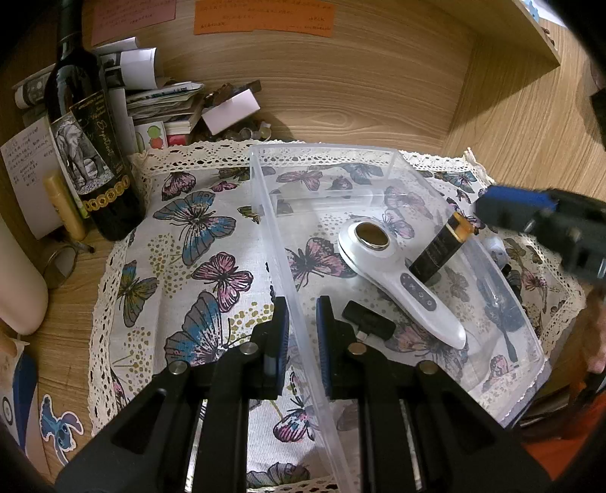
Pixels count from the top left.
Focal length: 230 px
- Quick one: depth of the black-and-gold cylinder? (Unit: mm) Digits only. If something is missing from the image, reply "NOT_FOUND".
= 170
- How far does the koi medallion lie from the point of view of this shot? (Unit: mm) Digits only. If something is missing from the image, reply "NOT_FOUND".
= NOT_FOUND
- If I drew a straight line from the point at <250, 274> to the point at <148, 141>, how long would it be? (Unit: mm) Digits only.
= 201
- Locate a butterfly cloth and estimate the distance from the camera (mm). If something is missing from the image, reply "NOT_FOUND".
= <197, 266>, 190 mm
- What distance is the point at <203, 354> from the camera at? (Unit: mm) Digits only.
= 141
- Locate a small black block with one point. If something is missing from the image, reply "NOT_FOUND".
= <369, 322>
